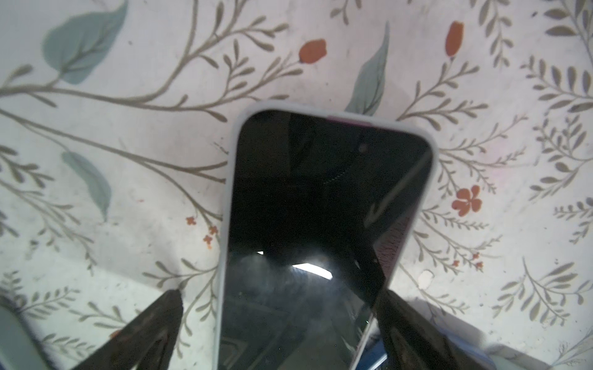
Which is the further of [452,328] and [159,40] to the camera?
[452,328]

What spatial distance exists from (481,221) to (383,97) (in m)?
0.08

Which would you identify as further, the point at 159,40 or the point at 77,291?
the point at 77,291

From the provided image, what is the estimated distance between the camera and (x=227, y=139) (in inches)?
3.09

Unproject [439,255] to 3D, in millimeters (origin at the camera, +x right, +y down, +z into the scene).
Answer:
(80, 33, 103)

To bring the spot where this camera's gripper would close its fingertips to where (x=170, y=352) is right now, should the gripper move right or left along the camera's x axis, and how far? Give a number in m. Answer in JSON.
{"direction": "left", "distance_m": 0.044}

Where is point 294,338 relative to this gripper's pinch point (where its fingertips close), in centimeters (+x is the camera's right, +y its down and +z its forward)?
(0.9, 2.3, 1.1)

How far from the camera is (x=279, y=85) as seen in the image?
0.241 ft

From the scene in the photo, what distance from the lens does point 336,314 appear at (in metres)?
0.10

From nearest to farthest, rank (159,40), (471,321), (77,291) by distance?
(159,40) → (77,291) → (471,321)

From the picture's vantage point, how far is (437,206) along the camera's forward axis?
0.307 ft

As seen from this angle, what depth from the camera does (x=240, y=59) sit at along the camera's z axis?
0.231ft

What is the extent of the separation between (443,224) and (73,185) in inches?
6.24

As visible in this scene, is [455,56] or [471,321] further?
[471,321]

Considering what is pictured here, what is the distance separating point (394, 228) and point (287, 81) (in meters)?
0.07

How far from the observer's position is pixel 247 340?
105 millimetres

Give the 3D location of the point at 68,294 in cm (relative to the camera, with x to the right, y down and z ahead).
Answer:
(-9.8, 4.8, 9.6)

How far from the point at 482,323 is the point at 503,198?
7.6 cm

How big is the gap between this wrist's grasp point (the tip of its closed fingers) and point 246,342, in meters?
0.03

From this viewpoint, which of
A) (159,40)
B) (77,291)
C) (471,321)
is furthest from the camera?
(471,321)

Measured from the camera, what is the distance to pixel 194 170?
8.2 cm

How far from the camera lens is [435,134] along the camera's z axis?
8.3cm

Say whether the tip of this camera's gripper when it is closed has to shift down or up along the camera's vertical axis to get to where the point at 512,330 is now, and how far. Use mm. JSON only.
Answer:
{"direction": "down", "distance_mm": 31}

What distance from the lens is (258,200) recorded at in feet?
0.27

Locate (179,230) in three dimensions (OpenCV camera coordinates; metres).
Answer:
(-0.042, 0.019, 0.089)

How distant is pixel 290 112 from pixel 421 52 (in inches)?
1.99

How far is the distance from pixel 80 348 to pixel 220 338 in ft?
0.24
